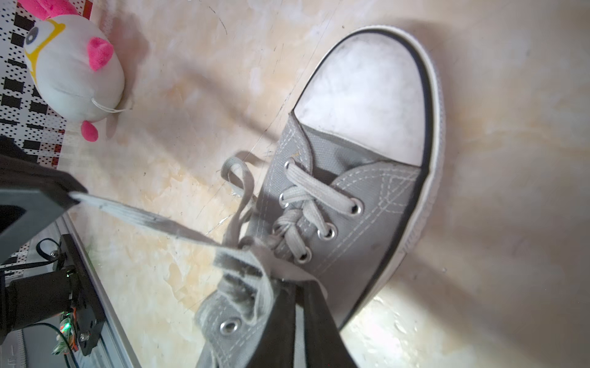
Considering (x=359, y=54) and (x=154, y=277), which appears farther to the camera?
(x=154, y=277)

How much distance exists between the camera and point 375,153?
94mm

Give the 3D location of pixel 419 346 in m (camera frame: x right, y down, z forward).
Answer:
(0.068, 0.086, 0.114)

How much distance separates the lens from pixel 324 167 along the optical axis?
105 mm

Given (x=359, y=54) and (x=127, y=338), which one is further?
(x=127, y=338)

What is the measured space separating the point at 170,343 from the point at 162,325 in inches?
0.81

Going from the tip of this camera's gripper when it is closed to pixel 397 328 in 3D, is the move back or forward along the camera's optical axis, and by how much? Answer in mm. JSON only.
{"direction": "forward", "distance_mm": 25}

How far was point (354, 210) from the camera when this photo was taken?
97 millimetres

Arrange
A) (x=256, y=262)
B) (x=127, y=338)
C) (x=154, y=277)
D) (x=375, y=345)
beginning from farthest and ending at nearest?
(x=127, y=338) > (x=154, y=277) > (x=375, y=345) > (x=256, y=262)

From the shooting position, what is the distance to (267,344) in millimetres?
63

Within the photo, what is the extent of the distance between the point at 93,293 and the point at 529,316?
1.581ft

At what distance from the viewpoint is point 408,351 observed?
0.382ft

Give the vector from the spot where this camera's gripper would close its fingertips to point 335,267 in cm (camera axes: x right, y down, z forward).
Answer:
(1.8, -1.2, 0.3)

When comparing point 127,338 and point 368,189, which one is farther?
point 127,338

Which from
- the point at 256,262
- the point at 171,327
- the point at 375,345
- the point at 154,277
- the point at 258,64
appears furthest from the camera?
the point at 154,277

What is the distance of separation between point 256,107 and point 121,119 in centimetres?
26.3

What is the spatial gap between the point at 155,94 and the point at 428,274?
0.34 meters

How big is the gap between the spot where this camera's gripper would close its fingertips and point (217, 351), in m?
0.04

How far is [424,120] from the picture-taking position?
0.09m

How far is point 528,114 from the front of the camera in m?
0.10

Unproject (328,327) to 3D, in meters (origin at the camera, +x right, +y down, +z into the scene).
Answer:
(0.011, 0.045, 0.069)

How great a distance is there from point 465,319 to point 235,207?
16.8 centimetres

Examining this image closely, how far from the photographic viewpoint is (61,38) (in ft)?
0.78

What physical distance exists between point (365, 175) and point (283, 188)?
0.04 metres

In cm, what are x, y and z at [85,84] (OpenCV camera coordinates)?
(-26.2, -11.2, 25.6)

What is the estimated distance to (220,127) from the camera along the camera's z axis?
0.658 feet

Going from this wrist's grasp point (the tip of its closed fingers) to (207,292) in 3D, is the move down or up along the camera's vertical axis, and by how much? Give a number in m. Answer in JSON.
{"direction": "down", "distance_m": 0.050}
